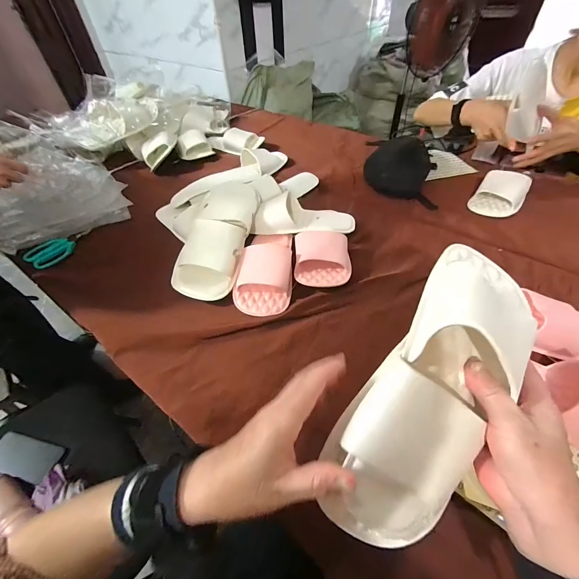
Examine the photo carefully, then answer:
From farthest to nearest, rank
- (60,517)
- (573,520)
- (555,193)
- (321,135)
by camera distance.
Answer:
(321,135)
(555,193)
(60,517)
(573,520)

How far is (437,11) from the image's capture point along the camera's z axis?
1495 millimetres

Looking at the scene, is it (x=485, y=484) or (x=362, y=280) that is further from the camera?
(x=362, y=280)

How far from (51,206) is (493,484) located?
91.3 cm

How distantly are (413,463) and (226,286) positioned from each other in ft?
1.225

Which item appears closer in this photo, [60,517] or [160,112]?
[60,517]

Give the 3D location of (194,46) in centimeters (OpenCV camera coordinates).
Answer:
(-58.6, -149.2, 175.5)

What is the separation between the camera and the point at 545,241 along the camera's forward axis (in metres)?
0.594

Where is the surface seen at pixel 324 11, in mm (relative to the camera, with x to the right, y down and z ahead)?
(236, -1871, 1925)

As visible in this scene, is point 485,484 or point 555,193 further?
point 555,193

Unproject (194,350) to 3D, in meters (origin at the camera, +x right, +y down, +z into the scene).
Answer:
(-0.141, 0.091, 0.424)

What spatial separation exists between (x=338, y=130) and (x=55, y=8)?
7.077 feet

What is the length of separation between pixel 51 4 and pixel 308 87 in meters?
1.680

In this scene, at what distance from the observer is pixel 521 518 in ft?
0.662

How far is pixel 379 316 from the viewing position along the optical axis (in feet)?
1.529

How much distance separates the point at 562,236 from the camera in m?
0.605

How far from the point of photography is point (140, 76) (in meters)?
0.983

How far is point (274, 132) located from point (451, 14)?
135.4cm

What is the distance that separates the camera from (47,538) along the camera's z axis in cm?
24.2

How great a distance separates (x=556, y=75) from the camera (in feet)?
2.564

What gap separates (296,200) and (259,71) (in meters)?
1.290

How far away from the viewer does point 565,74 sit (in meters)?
0.763

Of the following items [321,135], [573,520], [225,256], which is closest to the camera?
[573,520]
